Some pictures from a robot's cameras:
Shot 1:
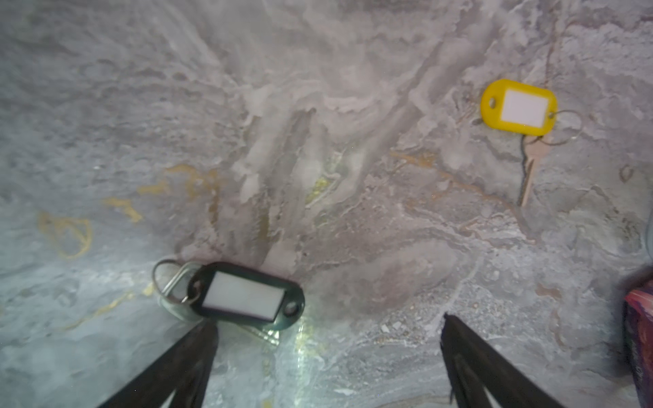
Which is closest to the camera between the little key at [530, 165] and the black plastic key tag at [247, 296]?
black plastic key tag
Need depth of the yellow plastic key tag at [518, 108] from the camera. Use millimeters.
116
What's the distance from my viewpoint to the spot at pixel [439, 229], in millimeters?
121
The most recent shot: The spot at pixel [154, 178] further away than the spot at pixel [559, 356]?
No
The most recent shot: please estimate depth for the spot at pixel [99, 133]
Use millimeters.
76
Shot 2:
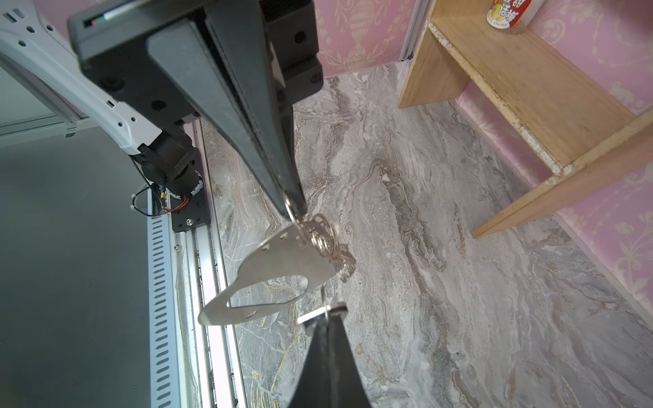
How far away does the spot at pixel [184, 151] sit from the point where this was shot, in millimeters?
413
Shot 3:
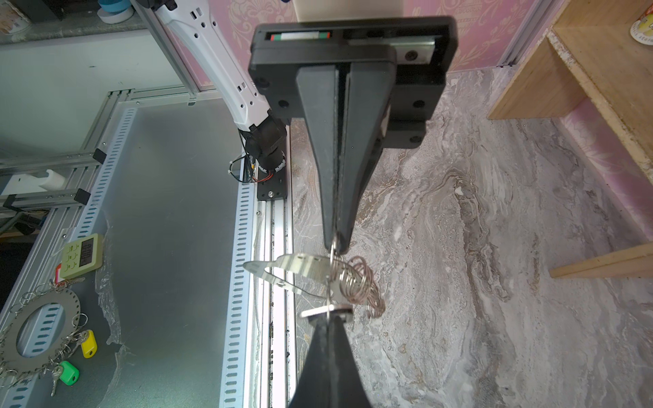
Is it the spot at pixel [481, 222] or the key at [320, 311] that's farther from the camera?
spot at pixel [481, 222]
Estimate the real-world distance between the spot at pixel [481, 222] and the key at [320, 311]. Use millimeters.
520
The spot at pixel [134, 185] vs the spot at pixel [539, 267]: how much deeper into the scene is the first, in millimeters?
131
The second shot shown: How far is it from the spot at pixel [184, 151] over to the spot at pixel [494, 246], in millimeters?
634
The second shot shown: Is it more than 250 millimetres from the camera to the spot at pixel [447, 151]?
Yes
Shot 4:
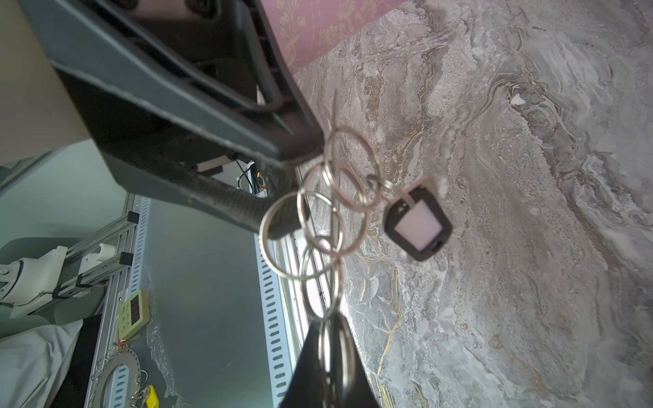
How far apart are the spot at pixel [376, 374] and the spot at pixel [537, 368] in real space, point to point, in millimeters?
181
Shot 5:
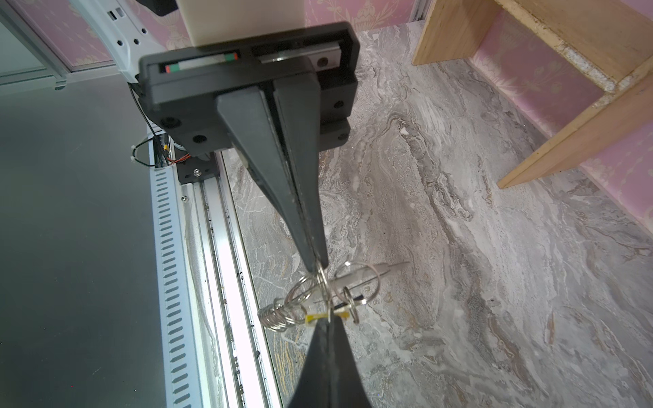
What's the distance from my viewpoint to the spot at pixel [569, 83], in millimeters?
497
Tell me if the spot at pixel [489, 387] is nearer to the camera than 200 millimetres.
No
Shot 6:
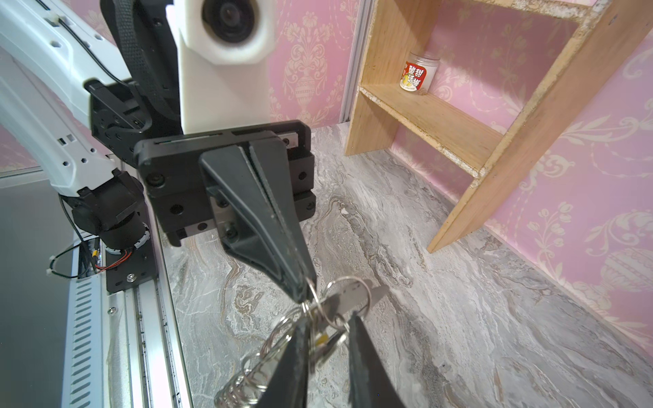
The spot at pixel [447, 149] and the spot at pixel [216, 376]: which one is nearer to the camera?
spot at pixel [216, 376]
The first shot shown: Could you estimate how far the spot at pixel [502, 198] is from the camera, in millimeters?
129
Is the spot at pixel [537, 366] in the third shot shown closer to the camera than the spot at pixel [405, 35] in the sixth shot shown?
Yes
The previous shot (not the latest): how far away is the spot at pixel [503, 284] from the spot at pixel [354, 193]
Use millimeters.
282
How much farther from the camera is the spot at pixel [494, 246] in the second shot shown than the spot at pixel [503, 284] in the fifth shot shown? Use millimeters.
105
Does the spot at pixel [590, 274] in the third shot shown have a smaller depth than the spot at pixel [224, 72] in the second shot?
No
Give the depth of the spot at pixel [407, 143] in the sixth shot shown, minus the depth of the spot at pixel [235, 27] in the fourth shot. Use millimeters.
710
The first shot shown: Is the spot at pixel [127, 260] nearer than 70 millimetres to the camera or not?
No
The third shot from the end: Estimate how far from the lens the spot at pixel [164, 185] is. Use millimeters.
79
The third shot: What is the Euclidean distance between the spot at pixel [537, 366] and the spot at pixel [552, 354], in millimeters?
36
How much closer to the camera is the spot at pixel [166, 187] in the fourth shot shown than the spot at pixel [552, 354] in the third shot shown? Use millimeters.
310
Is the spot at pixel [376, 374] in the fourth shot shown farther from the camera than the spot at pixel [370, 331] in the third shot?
No
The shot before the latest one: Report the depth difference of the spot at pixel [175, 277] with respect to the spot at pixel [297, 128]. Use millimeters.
252
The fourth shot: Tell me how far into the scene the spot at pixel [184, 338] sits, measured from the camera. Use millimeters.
445
